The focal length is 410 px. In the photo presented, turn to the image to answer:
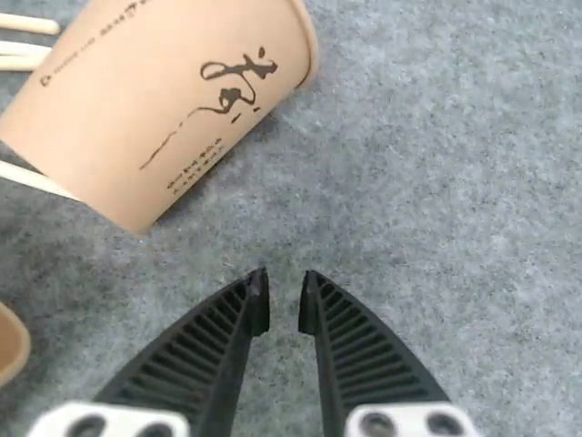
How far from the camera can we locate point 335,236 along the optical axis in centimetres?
17.4

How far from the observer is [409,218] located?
0.183 meters

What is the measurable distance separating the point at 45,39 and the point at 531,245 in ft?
0.777

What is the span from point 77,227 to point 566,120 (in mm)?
239

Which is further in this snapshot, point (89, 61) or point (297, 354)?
point (297, 354)

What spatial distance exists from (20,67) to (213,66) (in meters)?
0.106

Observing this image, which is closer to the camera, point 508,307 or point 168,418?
point 168,418

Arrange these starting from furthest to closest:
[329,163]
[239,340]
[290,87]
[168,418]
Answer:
[329,163]
[290,87]
[239,340]
[168,418]

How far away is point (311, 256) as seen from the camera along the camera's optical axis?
0.170m

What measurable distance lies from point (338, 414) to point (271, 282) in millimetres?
87

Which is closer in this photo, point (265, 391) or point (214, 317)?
point (214, 317)

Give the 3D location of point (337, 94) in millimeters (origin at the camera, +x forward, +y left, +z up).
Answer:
(196, -19, 60)

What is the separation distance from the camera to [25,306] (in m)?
0.147

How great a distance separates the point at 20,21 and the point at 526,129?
0.241 meters

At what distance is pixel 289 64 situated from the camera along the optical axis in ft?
0.449

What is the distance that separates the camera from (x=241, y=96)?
5.19 inches

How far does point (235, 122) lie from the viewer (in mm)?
137

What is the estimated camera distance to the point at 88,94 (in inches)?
4.48

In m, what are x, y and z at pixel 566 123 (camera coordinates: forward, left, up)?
(0.215, -0.140, 0.050)

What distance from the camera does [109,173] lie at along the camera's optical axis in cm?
11.9

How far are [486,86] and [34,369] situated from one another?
0.235 m

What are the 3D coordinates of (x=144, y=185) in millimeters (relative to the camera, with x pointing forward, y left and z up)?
(126, 48, 10)

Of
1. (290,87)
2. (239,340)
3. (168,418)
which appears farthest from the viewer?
(290,87)
